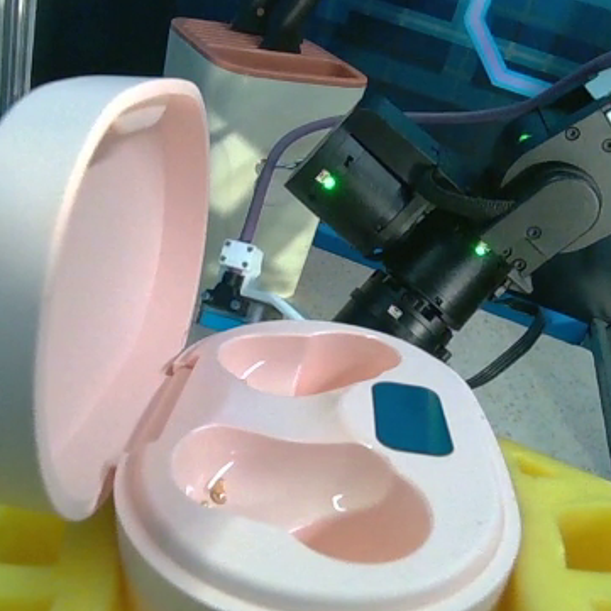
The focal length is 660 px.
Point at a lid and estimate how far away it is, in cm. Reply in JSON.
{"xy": [102, 283], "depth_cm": 7.6}
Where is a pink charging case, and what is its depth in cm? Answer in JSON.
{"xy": [305, 481], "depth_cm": 6.4}
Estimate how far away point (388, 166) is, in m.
0.338
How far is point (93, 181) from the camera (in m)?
0.069
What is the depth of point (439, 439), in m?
0.070
